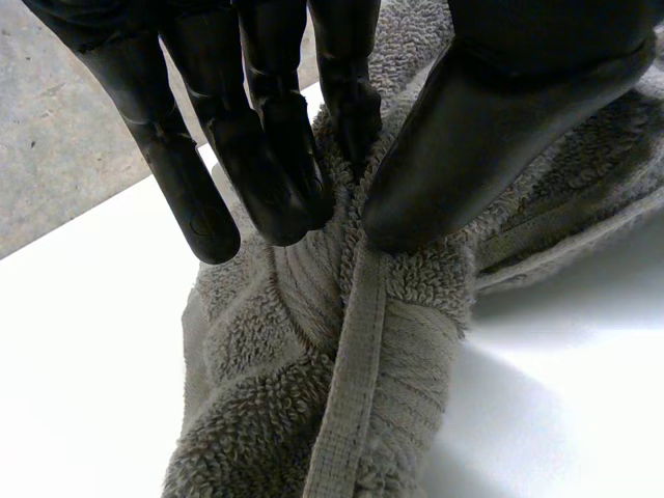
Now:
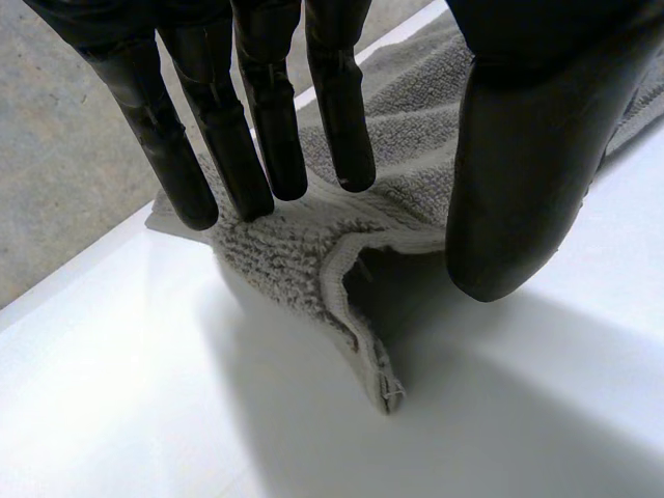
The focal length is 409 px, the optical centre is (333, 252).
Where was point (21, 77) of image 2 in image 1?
out of view
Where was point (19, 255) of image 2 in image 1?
out of view
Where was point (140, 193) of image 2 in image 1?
[29, 227]
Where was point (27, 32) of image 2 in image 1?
out of view
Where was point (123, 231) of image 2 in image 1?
[1, 272]
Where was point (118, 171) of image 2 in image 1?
[3, 202]
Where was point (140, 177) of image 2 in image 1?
[30, 210]
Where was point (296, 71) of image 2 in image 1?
hidden
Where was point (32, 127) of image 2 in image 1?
out of view
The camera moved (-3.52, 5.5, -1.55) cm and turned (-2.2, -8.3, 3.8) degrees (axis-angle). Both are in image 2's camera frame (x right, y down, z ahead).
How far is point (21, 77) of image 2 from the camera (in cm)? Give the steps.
In image 1: out of view, so can't triangulate
Depth ≈ 48.7 cm
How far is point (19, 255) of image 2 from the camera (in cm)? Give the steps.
In image 1: out of view, so can't triangulate
Depth ≈ 52.9 cm
